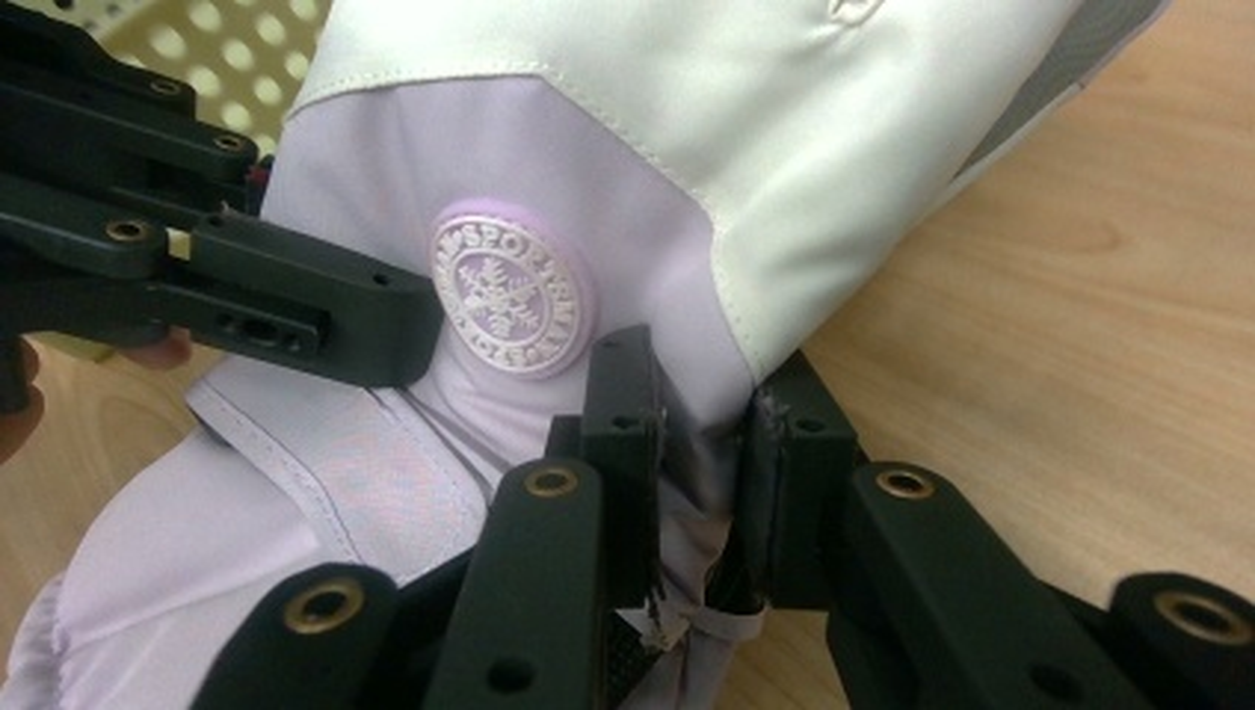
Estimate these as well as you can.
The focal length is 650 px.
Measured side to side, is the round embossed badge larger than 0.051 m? No
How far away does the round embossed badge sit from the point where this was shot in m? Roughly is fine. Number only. 0.09
